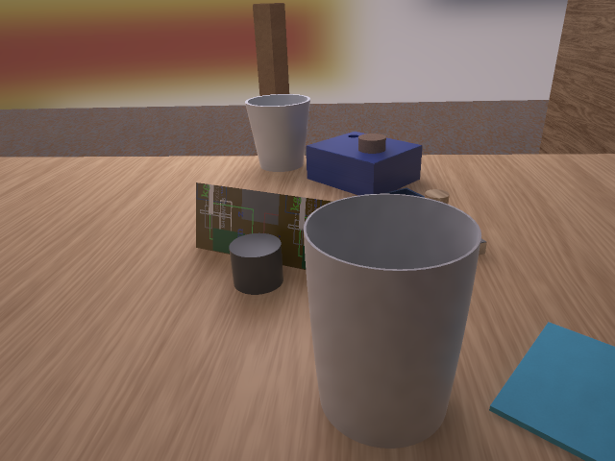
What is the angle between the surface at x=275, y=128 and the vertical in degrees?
8
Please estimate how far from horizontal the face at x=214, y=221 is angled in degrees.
76
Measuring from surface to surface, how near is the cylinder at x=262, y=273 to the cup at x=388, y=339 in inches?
3.1
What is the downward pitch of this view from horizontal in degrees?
26
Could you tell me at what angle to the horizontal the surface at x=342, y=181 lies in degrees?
90
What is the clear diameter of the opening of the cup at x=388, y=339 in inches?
2.6
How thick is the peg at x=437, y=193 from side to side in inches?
0.7
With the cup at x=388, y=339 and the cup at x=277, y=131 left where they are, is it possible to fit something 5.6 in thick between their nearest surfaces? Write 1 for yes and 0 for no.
1
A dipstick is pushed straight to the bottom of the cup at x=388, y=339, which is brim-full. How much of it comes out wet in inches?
3.4
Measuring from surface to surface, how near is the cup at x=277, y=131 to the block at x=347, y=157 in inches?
1.1
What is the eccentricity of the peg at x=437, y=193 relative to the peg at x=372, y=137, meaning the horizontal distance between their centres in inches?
5.0
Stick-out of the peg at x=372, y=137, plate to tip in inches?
0.5
